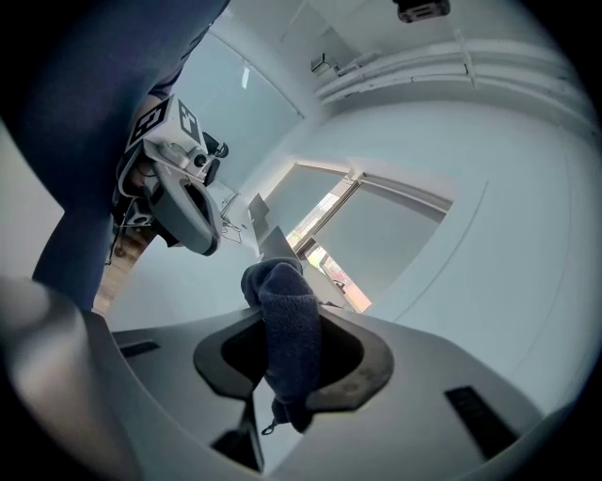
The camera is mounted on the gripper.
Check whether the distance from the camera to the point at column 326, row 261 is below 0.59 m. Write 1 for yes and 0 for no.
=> 0
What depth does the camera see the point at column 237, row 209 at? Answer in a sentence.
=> The distance from the camera to the point at column 237, row 209 is 1.52 m.
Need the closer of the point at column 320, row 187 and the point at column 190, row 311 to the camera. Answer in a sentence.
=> In the comparison between the point at column 320, row 187 and the point at column 190, row 311, the closer to the camera is the point at column 190, row 311.
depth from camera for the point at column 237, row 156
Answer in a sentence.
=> The camera sees the point at column 237, row 156 at a depth of 1.83 m.
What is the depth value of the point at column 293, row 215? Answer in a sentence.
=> The range from the camera to the point at column 293, row 215 is 1.37 m.
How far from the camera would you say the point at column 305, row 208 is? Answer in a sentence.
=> The distance between the lens and the point at column 305, row 208 is 1.30 m.
